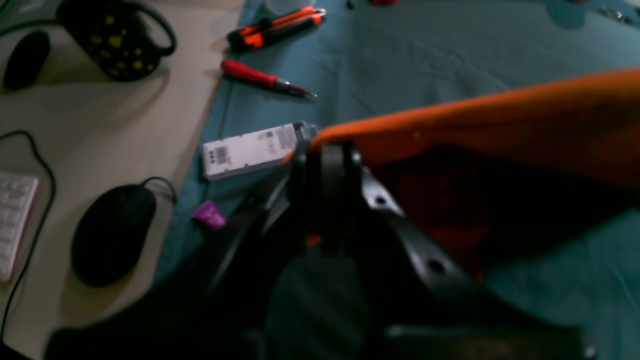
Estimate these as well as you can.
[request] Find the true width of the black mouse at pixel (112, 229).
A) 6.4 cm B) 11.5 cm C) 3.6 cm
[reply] A) 6.4 cm
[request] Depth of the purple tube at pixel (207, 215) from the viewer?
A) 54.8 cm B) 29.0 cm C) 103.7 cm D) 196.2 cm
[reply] B) 29.0 cm
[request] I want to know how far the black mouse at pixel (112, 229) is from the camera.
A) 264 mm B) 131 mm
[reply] A) 264 mm
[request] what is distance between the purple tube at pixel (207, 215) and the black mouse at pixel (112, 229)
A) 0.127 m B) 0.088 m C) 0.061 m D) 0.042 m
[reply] B) 0.088 m
